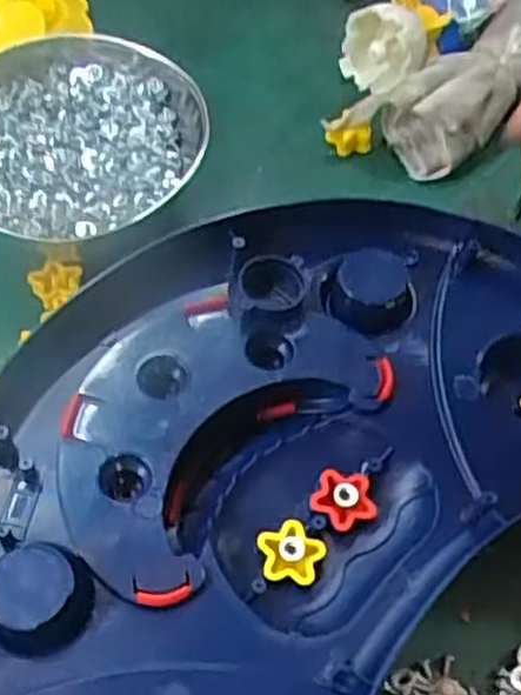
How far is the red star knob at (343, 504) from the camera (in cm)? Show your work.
Endpoints: (309, 504), (376, 504)
True size ≈ 2.8 cm
Size in the image = 376 − 309 = 67 px
Focal length ≈ 830 px
Distance = focal length × true size / size in the image = 830 × 2.8 / 67 = 34.7 cm
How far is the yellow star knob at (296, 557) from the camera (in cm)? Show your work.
Endpoints: (257, 547), (326, 548)
True size ≈ 2.8 cm
Size in the image = √((326 − 257)² + (548 − 547)²) = 69 px
Distance = focal length × true size / size in the image = 830 × 2.8 / 69 = 33.7 cm
